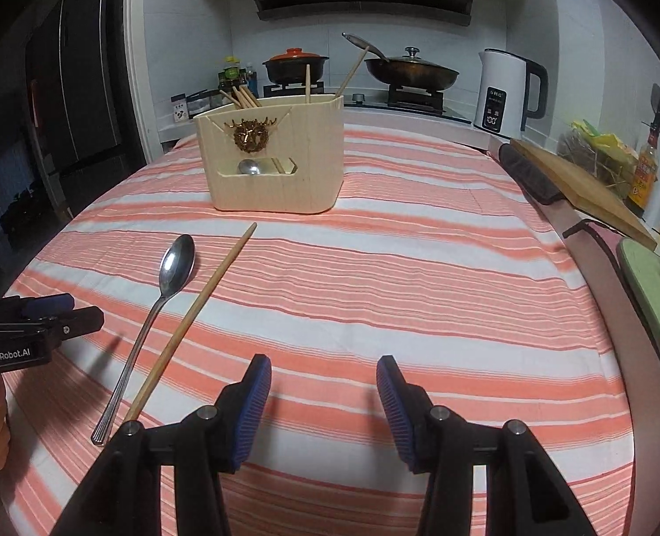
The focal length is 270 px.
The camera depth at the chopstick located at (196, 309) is 190 mm.
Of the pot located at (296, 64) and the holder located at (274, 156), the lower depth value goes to the holder.
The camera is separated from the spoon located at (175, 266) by 212 mm.
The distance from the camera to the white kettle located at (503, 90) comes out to 449 mm.
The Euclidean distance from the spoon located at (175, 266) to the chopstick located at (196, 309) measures 52 mm.
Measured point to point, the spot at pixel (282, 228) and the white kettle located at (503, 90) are 643 mm apart.
